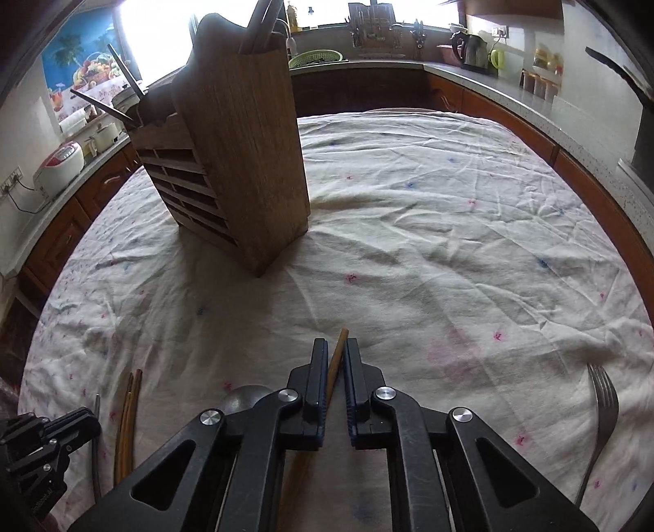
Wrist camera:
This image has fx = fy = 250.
(1) Give me the depth of the spot at column 250, row 223. Use centimeters. Tell me briefly.
Solution: 14.1 centimeters.
(2) Out of the spot at column 482, row 262 and the spot at column 199, row 392, which one is the farther away? Tell me briefly.
Solution: Probably the spot at column 482, row 262.
(3) Could you work out the distance between the spot at column 171, row 347 and the spot at column 250, row 223 in centimeters? Tell me briefly.
Solution: Looks like 9.7 centimeters.
(4) Am I right that the spot at column 171, row 347 is closer to the camera than the spot at column 406, row 114, or not? Yes or no?
Solution: Yes
(5) Is the spot at column 455, row 315 nearer than 30 centimeters to the camera or not? Yes or no?
Solution: Yes
